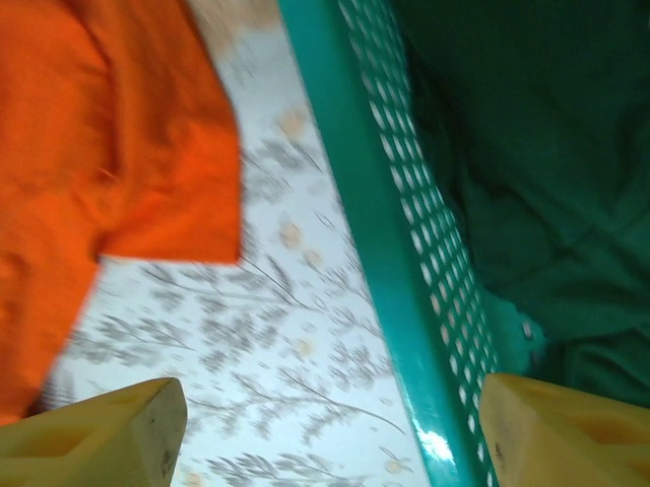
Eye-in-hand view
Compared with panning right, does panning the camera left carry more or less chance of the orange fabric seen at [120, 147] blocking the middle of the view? more
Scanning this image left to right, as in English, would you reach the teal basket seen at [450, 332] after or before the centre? after
